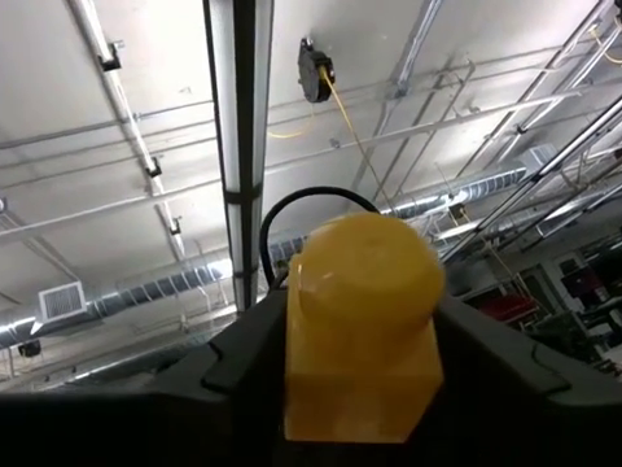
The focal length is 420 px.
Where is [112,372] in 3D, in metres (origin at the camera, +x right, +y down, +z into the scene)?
(-2.250, 1.577, 4.717)

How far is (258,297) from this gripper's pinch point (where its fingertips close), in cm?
386.8

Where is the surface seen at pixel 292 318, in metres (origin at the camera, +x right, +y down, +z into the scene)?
(-0.004, 0.018, 0.087)

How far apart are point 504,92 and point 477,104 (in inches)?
10.50

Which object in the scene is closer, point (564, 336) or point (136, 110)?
point (136, 110)

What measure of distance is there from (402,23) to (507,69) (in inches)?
51.89

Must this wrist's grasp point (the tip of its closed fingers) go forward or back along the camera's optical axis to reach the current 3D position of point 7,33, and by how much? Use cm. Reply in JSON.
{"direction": "forward", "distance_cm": 176.4}

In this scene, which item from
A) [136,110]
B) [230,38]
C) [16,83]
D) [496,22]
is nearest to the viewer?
[230,38]

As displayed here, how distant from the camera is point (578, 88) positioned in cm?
397.5

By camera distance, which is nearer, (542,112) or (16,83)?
(16,83)

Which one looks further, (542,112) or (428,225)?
(428,225)

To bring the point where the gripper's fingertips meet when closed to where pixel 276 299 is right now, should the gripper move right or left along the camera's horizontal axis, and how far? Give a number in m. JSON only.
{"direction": "left", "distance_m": 0.020}

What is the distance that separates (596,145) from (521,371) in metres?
6.085

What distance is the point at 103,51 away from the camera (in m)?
2.022

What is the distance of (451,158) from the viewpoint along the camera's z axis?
444.9cm

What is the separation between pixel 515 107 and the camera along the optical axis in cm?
386.1

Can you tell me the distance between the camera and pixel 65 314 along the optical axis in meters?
3.571

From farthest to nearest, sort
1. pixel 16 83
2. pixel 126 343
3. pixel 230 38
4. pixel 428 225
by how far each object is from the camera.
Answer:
1. pixel 428 225
2. pixel 126 343
3. pixel 16 83
4. pixel 230 38

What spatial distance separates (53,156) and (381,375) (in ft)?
9.842

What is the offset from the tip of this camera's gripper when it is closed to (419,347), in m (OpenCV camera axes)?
(0.010, 0.003, -0.027)

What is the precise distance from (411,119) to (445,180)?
145.7 cm

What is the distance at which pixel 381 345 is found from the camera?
0.077 metres

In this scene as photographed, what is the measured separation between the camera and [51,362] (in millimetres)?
4445

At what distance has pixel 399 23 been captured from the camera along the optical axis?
2.643 m

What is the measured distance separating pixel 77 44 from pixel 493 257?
4.934 meters

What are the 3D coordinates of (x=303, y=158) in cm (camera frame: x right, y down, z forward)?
(-5.7, -61.6, 347.4)

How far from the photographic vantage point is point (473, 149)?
14.527 ft
